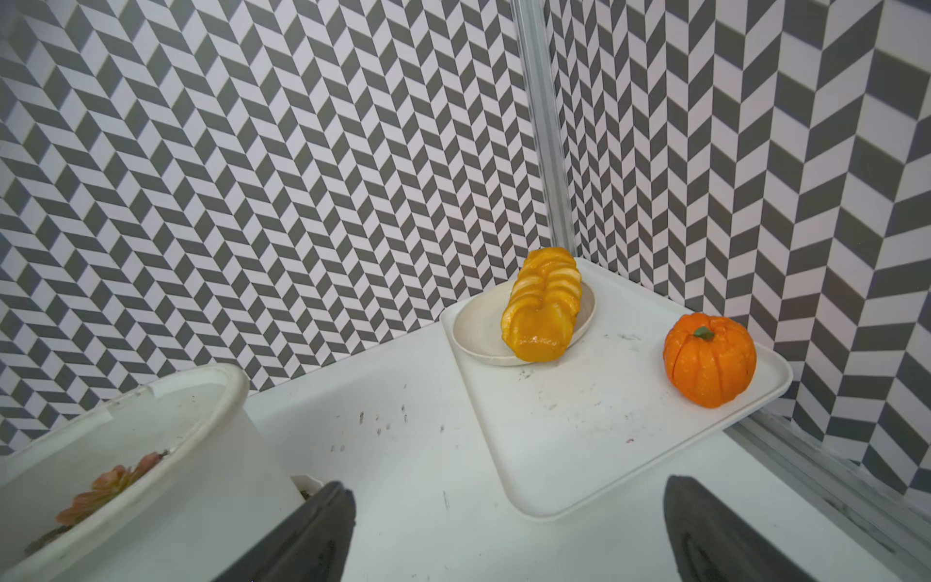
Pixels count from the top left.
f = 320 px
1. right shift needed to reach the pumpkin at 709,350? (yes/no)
yes
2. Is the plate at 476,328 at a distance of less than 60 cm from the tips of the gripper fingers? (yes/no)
yes
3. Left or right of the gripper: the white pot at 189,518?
Pretty sure it's left.
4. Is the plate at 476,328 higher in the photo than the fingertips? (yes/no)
Yes.
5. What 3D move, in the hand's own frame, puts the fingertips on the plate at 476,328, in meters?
Shift 0.016 m left, 0.166 m down and 0.363 m forward.
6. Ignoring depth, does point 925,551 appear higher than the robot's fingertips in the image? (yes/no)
No.
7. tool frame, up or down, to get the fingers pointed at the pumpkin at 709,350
Shift down.
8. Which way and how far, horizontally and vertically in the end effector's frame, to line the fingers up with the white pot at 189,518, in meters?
It's 0.159 m left and 0.085 m down.
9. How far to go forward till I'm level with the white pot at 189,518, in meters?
Something like 0.043 m.
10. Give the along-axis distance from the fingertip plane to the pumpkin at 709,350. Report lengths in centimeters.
16.6 cm forward.
